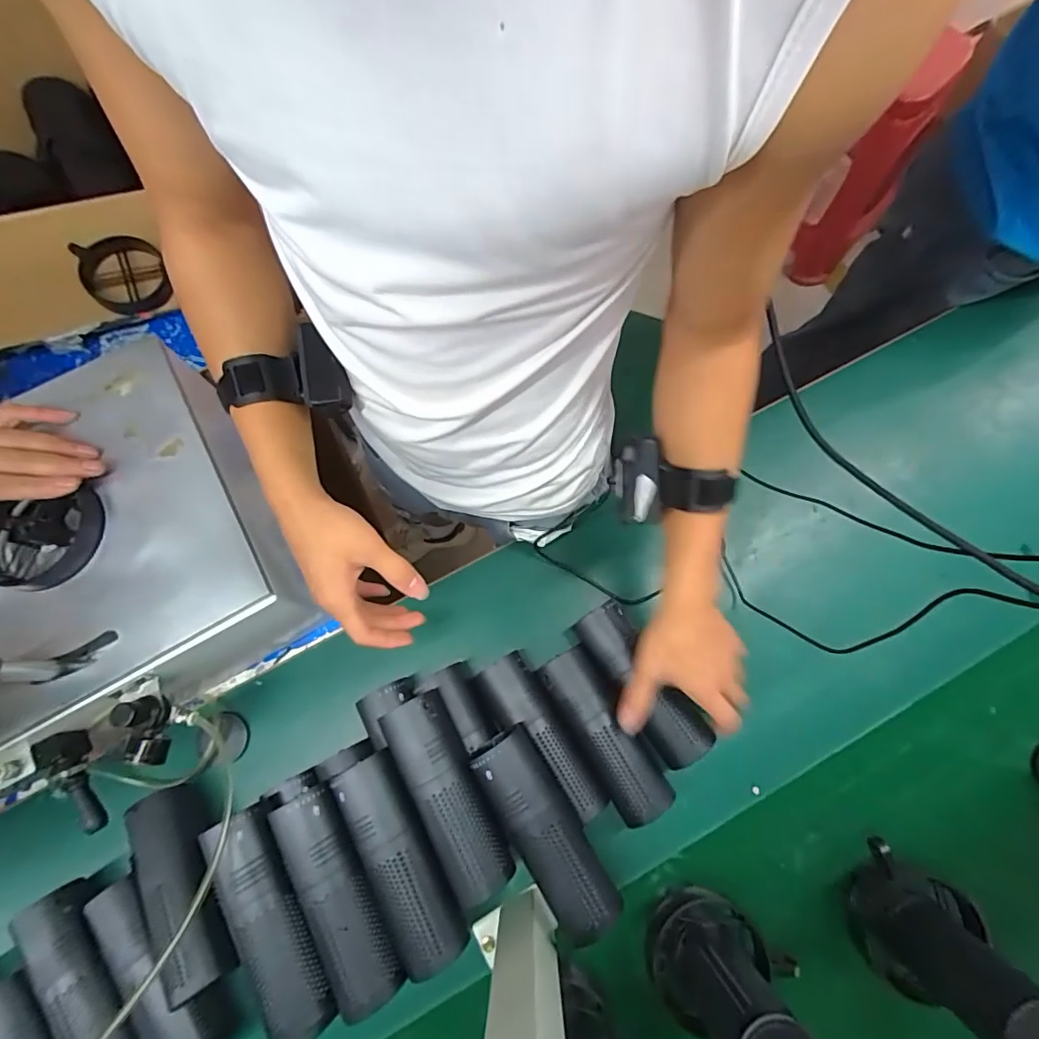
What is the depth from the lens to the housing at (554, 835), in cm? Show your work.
Opposite edges: (492, 745), (604, 932)
True span across the view ≈ 18.4 cm
Span in pixels = √((604 − 492)² + (932 − 745)²) = 218 px
Focal length ≈ 510 px
Depth = focal length × true span ÷ span in pixels = 510 × 18.4 ÷ 218 = 43.0 cm
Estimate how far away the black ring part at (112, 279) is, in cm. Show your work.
Opposite edges: (77, 276), (168, 276)
True span across the view ≈ 11.8 cm
Span in pixels = 168 − 77 = 91 px
Depth = focal length × true span ÷ span in pixels = 510 × 11.8 ÷ 91 = 66.1 cm
